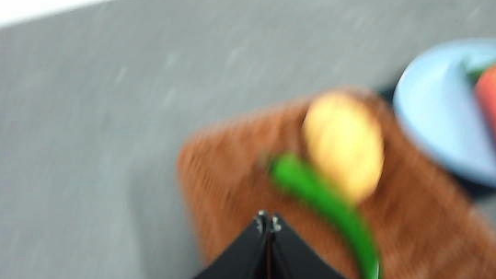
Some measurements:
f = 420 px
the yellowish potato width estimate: 4 inches
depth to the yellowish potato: 14 inches
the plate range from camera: 17 inches
